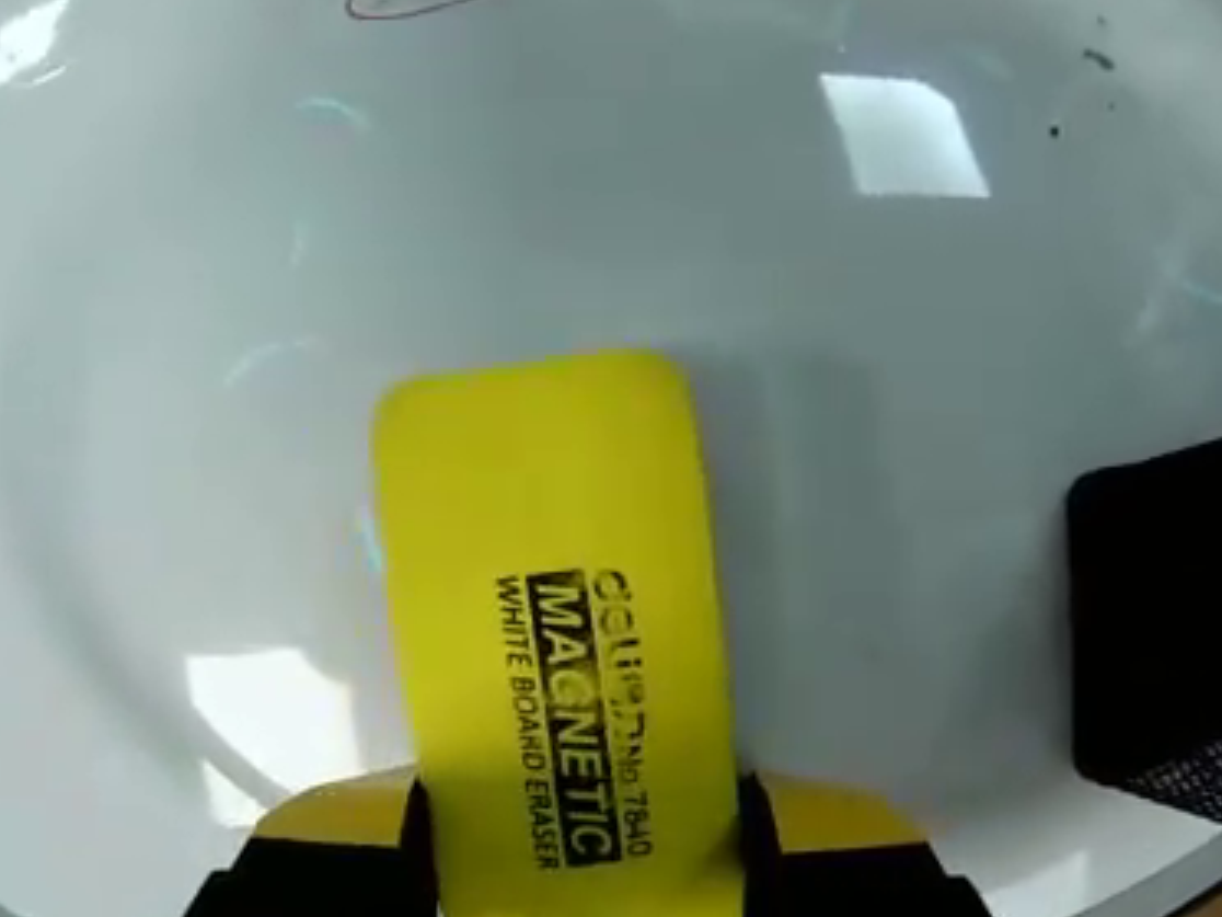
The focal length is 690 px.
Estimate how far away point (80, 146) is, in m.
0.142
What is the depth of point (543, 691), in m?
0.094
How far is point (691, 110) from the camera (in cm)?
14.0
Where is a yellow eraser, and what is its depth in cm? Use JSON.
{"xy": [540, 484], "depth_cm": 9.8}
